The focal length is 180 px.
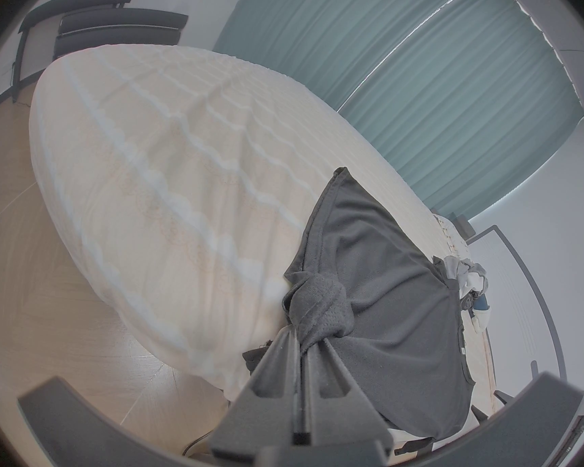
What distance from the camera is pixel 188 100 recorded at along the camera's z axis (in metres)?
0.202

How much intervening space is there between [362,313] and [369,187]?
0.363 metres

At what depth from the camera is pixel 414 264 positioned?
31.4 centimetres

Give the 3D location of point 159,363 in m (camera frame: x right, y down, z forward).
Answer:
(-0.343, 0.329, 0.320)

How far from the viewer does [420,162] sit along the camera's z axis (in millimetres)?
1311

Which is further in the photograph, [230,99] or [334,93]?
[334,93]

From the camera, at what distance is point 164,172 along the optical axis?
5.18 inches

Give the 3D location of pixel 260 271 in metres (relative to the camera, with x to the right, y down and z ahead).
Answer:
(-0.025, 0.030, 0.136)

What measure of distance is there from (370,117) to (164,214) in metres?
1.681

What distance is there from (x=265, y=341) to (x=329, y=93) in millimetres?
1747

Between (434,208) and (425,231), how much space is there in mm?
1276

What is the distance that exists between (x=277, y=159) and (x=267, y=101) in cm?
25.7

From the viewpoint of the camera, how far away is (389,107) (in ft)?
3.761

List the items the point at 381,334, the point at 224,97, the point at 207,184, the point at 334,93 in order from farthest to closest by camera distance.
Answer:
the point at 334,93, the point at 224,97, the point at 381,334, the point at 207,184

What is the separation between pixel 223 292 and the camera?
11.4 centimetres

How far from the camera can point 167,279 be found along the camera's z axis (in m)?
0.102

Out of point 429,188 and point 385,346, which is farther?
point 429,188

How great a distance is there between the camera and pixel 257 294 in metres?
0.124

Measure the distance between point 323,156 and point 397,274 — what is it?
0.281 m

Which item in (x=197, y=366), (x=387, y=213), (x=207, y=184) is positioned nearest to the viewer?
(x=197, y=366)

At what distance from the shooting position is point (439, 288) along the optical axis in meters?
0.358

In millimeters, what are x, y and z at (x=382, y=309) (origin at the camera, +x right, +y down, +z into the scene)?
(118, 99, 203)
